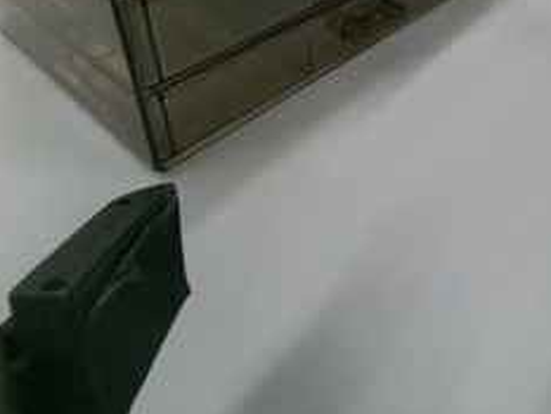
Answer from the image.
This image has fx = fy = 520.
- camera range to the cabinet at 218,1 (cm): 16.6
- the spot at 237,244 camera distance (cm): 17.4
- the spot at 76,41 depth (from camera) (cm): 17.8
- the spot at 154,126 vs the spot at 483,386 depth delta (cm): 3.2
